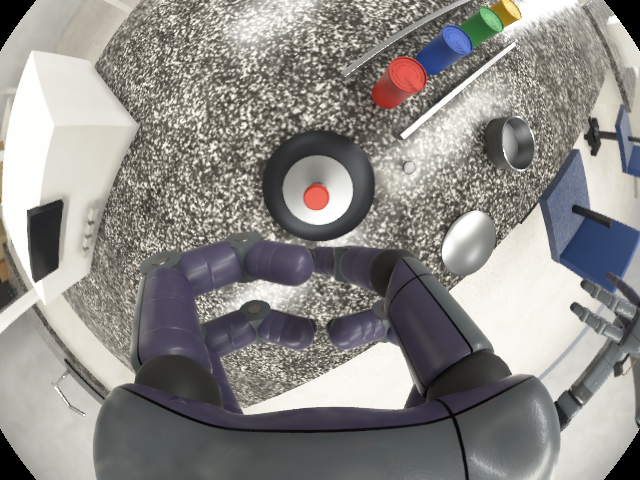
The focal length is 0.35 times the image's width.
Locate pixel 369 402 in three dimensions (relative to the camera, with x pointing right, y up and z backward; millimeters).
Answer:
(575, -1886, -2081)

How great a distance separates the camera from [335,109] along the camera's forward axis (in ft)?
1.081

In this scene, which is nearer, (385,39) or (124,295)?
(385,39)

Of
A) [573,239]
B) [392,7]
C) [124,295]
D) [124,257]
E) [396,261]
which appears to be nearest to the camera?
[396,261]

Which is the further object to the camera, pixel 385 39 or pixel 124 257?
pixel 124 257

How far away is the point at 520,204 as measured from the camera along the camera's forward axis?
37.1 centimetres

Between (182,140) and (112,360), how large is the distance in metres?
2.305

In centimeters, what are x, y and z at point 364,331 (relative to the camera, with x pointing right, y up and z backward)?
(2.4, -4.9, -11.0)

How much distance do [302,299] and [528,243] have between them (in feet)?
6.860

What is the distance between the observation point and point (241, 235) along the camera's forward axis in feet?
0.345

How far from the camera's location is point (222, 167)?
1.197 feet

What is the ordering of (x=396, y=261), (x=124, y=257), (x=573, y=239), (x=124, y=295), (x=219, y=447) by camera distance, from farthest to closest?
(x=573, y=239) > (x=124, y=295) > (x=124, y=257) > (x=396, y=261) > (x=219, y=447)

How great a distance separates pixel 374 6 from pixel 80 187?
0.682 meters

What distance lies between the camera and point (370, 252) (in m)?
0.100

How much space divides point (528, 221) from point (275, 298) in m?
2.054

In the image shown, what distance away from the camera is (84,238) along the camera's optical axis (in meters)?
0.343

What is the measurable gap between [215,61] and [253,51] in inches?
2.98

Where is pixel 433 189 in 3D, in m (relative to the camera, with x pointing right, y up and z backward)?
(0.211, 0.094, -0.372)

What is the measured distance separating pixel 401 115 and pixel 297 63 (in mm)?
201

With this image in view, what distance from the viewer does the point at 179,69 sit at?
290mm

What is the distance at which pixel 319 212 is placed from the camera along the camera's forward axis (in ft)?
1.107

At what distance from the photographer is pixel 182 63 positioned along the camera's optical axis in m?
0.285

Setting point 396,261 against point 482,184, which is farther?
point 482,184
